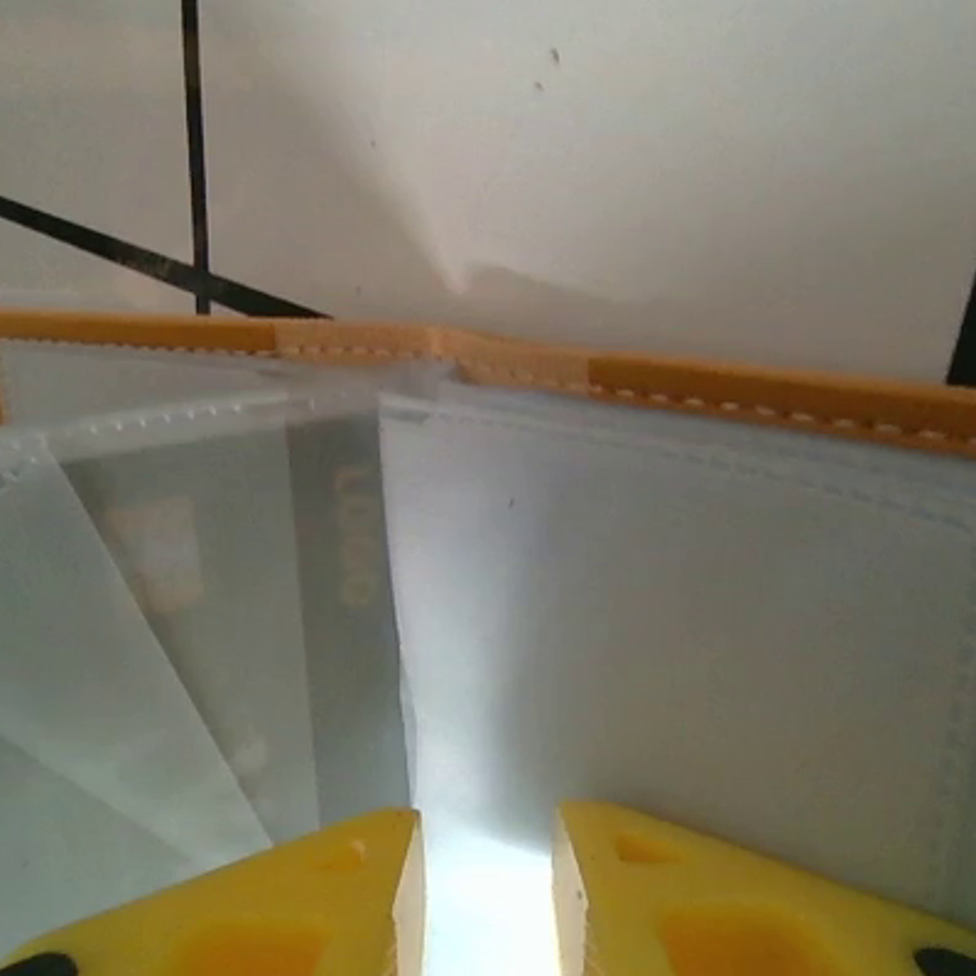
Query: Which half of the photo could be discarded by mistake without losing the part of the holder at (x=790, y=611), right or left?
Result: left
Query: If the camera swivels sideways, in which direction, left or right, is the card at (x=190, y=599) lost before it is ever centred?
Result: right
Query: Is the right half of the image free of the card at (x=190, y=599)?
Result: yes
